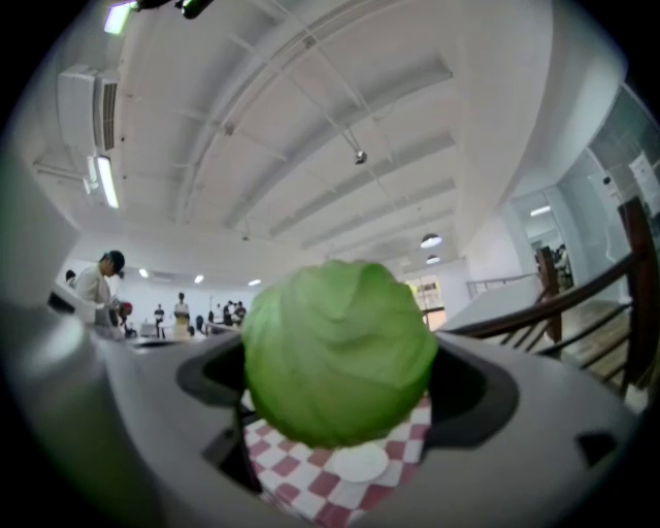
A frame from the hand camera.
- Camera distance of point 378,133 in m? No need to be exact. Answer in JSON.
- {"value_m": 2.0}
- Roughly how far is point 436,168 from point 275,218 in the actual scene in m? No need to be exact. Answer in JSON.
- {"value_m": 4.1}
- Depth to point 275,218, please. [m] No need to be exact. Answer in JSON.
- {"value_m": 4.0}
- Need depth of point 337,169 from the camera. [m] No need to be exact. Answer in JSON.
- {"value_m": 2.8}
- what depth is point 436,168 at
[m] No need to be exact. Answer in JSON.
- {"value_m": 2.7}
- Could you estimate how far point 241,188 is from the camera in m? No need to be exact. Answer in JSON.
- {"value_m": 2.7}
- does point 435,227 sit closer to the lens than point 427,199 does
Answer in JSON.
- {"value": false}
